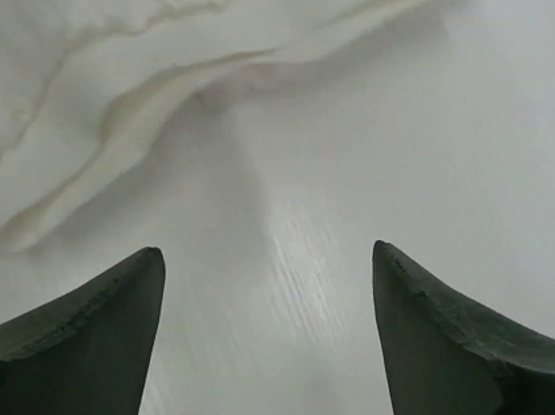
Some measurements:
does the waistband @ 191,66 fall within 10 in of gripper tips
A: No
B: Yes

B

